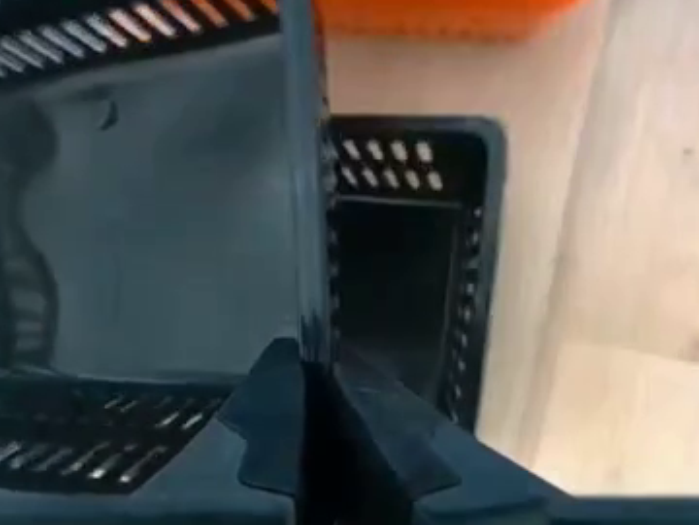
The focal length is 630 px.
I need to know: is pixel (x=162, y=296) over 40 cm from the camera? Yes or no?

No

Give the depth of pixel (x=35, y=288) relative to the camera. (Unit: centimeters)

Roughly 20.3 cm

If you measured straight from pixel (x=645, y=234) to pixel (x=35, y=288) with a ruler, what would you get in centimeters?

Roughly 21.7 cm

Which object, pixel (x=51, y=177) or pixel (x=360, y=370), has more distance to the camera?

Pixel (x=51, y=177)

